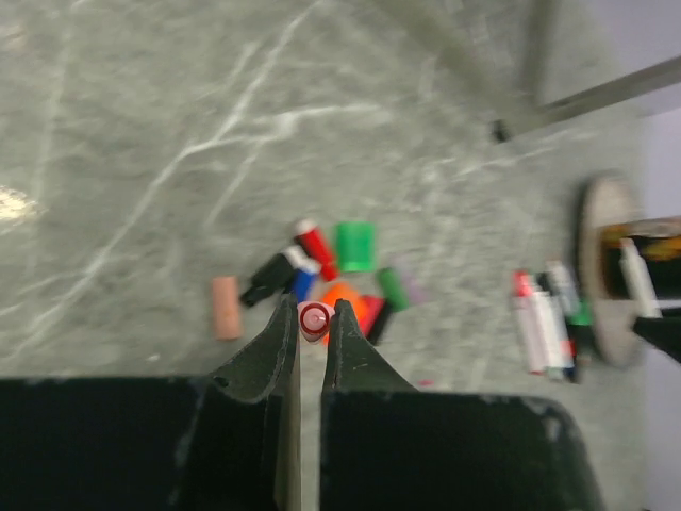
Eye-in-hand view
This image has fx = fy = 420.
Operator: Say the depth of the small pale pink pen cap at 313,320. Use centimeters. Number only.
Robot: 12.4
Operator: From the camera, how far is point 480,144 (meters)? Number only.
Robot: 0.384
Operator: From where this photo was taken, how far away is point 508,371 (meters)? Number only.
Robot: 0.385
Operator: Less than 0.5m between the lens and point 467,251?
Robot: yes
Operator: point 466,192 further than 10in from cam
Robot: yes
